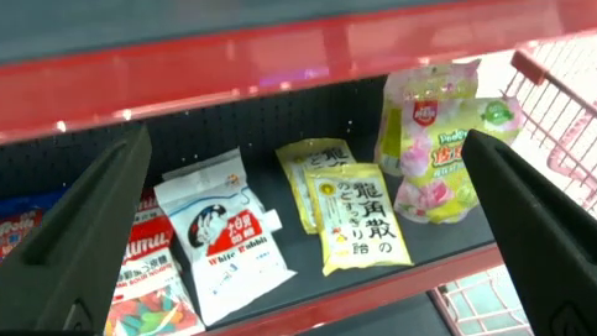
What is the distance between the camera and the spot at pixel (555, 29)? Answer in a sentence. From the look of it, the spot at pixel (555, 29) is 30.7 cm from the camera.
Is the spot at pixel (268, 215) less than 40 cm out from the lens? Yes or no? no
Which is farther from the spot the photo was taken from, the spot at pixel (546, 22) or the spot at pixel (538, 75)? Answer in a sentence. Out of the spot at pixel (546, 22) and the spot at pixel (538, 75), the one further from the camera is the spot at pixel (538, 75).
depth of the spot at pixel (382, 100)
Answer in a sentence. From where the picture was taken, the spot at pixel (382, 100) is about 75.2 cm away.
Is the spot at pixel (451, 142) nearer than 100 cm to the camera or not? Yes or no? yes
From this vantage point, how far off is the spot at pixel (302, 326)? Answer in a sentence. The distance between the lens and the spot at pixel (302, 326) is 57.7 cm.
